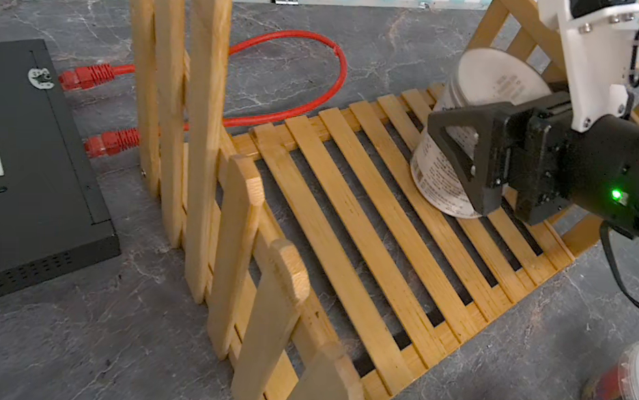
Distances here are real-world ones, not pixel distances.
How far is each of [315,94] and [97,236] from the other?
0.22 metres

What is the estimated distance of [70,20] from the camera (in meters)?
0.41

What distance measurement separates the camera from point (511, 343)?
343mm

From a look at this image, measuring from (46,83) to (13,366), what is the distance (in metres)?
0.17

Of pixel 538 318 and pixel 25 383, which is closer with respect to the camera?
pixel 25 383

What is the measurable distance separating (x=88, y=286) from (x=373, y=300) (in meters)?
0.18

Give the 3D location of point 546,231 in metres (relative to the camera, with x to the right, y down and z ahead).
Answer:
(0.209, 0.027, 0.387)

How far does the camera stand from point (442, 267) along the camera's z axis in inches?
14.14

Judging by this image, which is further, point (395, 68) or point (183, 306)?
point (395, 68)

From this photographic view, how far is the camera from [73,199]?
0.31m

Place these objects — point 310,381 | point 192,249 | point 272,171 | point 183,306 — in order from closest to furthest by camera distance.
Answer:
point 310,381 → point 192,249 → point 183,306 → point 272,171

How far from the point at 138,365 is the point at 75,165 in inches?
4.71

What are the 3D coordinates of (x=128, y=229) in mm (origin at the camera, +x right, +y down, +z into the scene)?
(-117, 16, 330)

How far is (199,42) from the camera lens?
0.16 m

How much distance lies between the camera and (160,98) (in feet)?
0.76

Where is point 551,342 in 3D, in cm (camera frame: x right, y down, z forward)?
(19.2, 11.0, 35.0)

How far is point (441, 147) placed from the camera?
0.30 m

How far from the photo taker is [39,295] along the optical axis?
299 mm

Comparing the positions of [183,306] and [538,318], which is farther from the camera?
[538,318]

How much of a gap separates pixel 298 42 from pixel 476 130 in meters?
0.26

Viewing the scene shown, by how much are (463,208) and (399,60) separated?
202mm

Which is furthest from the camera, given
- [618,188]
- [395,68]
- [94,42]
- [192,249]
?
[395,68]

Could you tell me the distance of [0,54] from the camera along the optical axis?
1.140 ft
